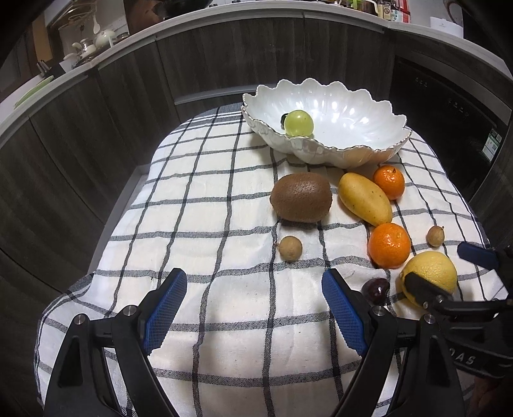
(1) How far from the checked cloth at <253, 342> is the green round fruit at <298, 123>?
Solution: around 29.1cm
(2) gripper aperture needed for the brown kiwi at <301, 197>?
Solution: around 6.3cm
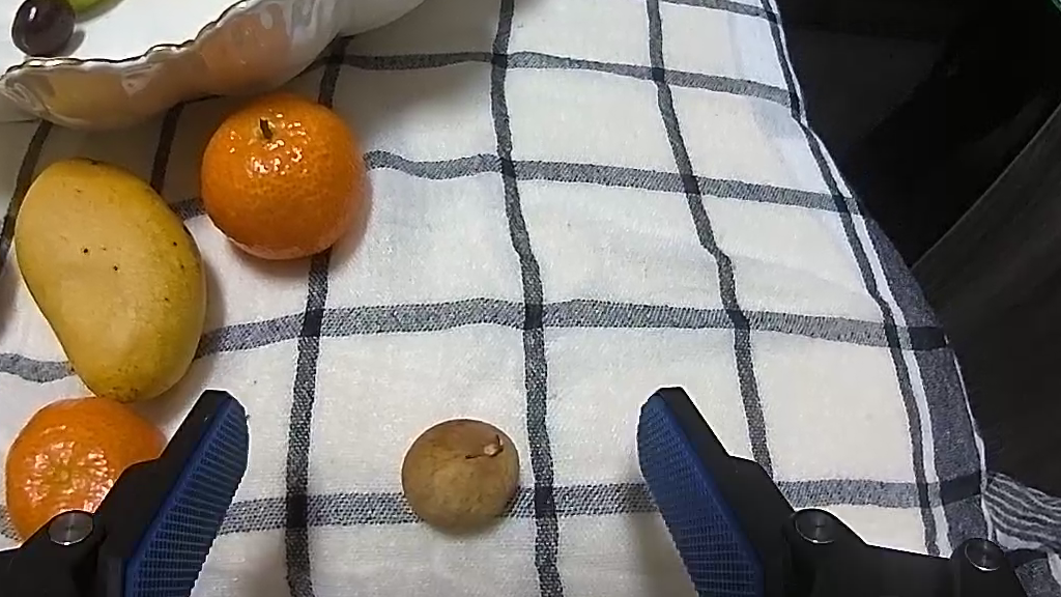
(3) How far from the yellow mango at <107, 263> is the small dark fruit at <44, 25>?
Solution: around 13.6cm
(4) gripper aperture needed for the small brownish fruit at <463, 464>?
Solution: around 2.6cm
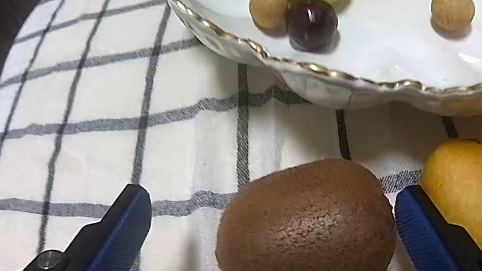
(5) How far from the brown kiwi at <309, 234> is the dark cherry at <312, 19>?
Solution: around 11.5cm
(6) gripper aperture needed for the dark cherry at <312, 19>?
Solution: around 2.7cm
